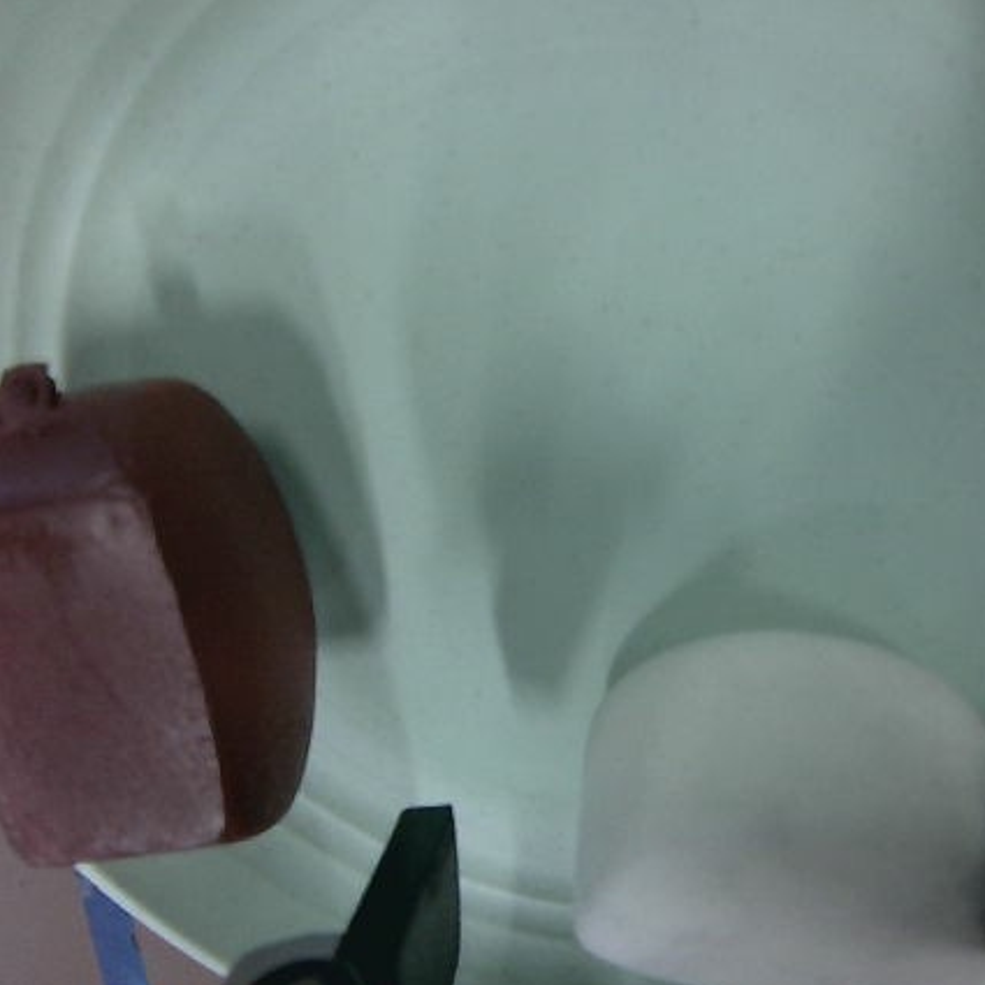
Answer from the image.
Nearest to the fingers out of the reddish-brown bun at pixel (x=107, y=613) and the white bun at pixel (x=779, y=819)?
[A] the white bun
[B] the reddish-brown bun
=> A
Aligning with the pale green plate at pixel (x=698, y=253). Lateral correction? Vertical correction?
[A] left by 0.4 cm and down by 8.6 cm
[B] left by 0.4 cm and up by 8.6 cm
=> B
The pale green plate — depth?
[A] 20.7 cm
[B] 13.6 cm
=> B
